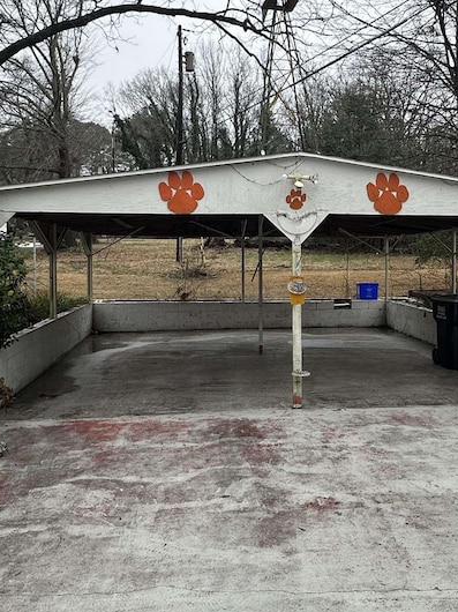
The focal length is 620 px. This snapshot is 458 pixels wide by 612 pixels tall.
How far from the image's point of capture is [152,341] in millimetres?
13180

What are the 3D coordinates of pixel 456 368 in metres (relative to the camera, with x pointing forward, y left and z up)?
(9.30, -3.49, -0.96)

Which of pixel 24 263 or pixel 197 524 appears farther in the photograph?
pixel 24 263

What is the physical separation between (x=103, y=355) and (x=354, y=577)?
28.2 feet

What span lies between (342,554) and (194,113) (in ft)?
86.7

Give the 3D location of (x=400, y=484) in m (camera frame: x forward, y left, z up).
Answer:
(4.83, -1.35, -1.39)

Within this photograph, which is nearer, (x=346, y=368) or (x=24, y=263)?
(x=24, y=263)

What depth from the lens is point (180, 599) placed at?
336cm

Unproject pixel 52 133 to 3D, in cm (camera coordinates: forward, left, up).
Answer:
(1471, 415, 408)

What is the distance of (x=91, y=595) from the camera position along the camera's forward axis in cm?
342

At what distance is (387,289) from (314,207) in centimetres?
863

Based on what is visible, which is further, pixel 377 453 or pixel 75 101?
pixel 75 101

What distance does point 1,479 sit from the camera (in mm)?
5195

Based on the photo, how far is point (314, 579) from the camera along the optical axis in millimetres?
3494

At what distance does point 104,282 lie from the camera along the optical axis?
56.2 feet

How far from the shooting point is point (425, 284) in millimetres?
16058

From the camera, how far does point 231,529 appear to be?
4165mm

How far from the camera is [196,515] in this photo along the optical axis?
4.40 m

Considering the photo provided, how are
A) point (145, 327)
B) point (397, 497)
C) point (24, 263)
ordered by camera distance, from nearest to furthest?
point (397, 497), point (24, 263), point (145, 327)

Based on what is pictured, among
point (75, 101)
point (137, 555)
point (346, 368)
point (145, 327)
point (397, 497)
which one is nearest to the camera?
point (137, 555)

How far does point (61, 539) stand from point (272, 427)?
2795 millimetres

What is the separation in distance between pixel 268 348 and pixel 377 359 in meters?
2.25

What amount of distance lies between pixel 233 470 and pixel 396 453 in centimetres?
150
